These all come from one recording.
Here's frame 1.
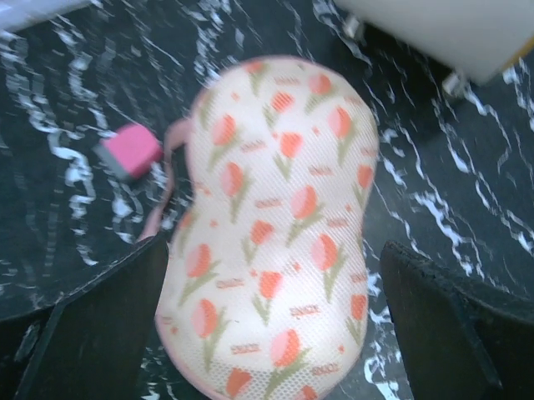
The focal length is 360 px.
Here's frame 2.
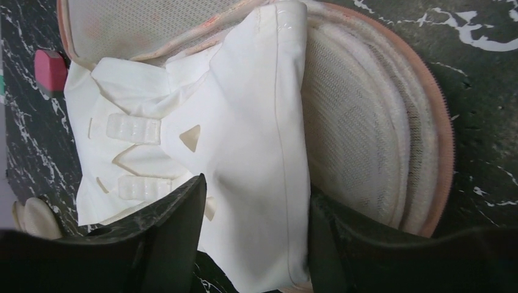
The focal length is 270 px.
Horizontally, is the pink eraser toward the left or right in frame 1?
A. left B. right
A.
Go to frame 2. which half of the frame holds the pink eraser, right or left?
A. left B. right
A.
